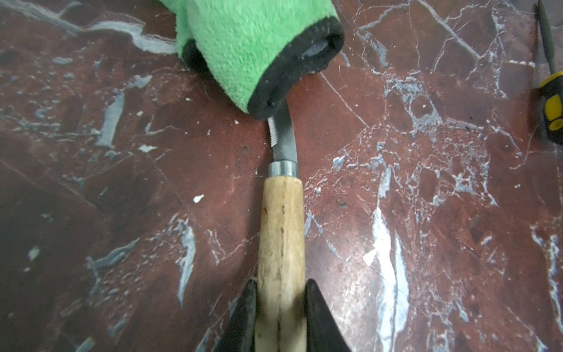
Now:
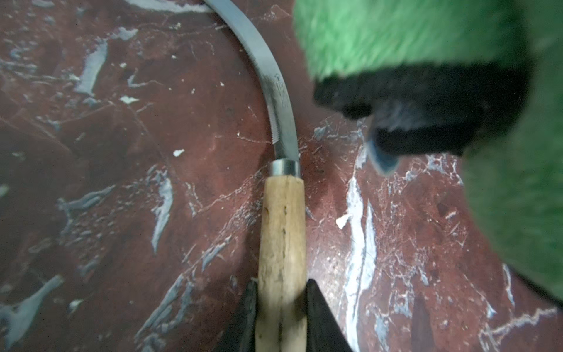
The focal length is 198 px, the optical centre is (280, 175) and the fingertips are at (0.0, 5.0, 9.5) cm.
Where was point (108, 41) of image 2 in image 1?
[125, 91]
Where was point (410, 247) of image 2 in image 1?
[444, 280]
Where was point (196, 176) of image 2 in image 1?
[217, 222]
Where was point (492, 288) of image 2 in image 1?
[541, 320]
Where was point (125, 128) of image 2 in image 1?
[145, 178]
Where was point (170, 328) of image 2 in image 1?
out of view
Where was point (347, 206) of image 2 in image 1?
[374, 240]
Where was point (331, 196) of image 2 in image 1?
[356, 231]
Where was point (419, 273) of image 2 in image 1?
[458, 309]
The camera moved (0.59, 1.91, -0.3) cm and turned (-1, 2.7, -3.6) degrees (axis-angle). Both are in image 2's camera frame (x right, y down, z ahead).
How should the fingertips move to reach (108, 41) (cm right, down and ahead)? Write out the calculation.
Match in image 1: (125, 91)
Lens distortion: small, but non-square pixels can throw off triangulation
Depth by eye ≈ 11.8 cm
Right of the camera ≈ -10.3 cm
Down from the camera ≈ -7.5 cm
From the fingertips = (right, down, depth) − fingertips = (-10.3, -7.5, 11.8) − (0.0, 5.0, 9.5) = (-10.3, -12.5, 2.3) cm
Between the fingers? no
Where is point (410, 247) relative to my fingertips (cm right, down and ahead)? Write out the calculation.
Match in image 1: (444, 280)
Lens distortion: small
Corrected for the turn = (444, 280) rotated by (1, -2.7, 3.6) degrees = (421, 281)
Parallax in y = 281 − 247 = 34 px
Pixels from centre = 281 − 175 = 106 px
Depth = (focal length × move down − pixels from centre × move ahead) ÷ parallax = (198 × 1.91 − 106 × (-0.3)) ÷ 34 = (378.18 − (-31.8)) ÷ 34 = 409.98 ÷ 34 = 12.1 cm
Right of the camera ≈ 7.9 cm
Down from the camera ≈ 4.1 cm
From the fingertips = (right, down, depth) − fingertips = (7.9, 4.1, 12.1) − (0.0, 5.0, 9.5) = (7.9, -0.9, 2.6) cm
Between the fingers? no
